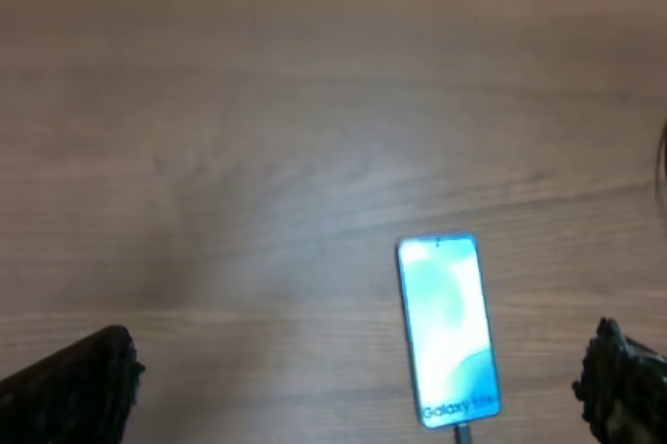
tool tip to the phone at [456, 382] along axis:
222 mm
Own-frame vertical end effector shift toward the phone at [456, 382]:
down
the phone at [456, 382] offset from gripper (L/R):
right: 77 mm
